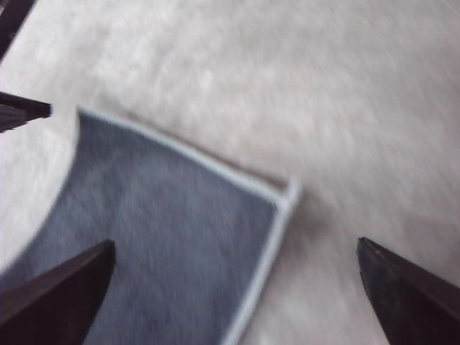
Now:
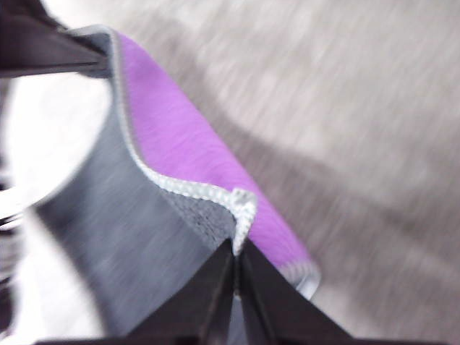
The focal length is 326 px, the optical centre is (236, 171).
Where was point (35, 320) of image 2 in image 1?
out of view
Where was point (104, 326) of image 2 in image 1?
out of view
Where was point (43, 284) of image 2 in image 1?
out of view
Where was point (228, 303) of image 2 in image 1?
on the gripper
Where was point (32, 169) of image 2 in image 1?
out of view
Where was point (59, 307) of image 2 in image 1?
out of view
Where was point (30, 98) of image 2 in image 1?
out of view
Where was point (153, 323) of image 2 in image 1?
on the gripper
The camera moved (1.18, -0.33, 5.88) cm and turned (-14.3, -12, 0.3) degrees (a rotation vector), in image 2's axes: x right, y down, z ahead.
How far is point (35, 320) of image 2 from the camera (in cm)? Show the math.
In image 1: out of view, so can't triangulate
Estimated depth: about 37.9 cm
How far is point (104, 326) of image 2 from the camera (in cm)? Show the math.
In image 1: out of view, so can't triangulate
Estimated depth: about 24.4 cm
